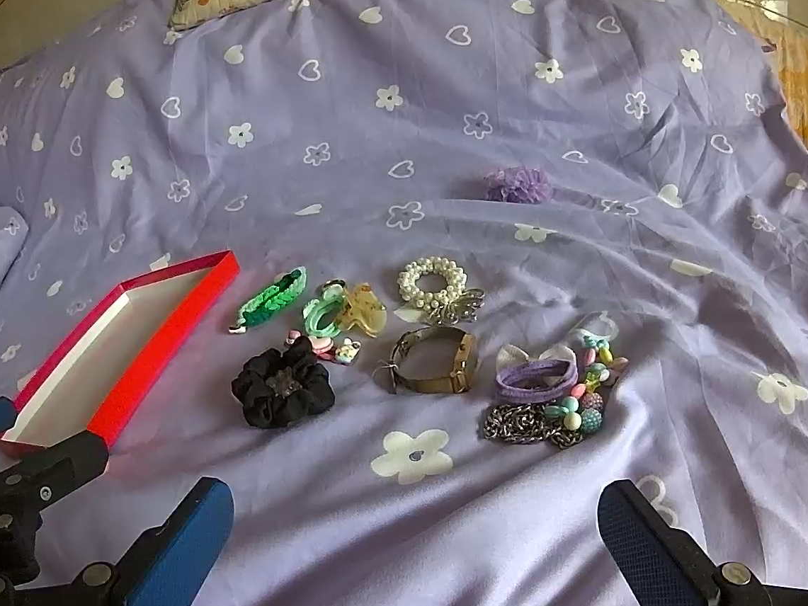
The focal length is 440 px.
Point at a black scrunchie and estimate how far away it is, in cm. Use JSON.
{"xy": [281, 389], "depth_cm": 27.7}
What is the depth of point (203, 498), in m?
0.093
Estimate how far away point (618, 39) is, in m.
0.477
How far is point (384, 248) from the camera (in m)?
0.418
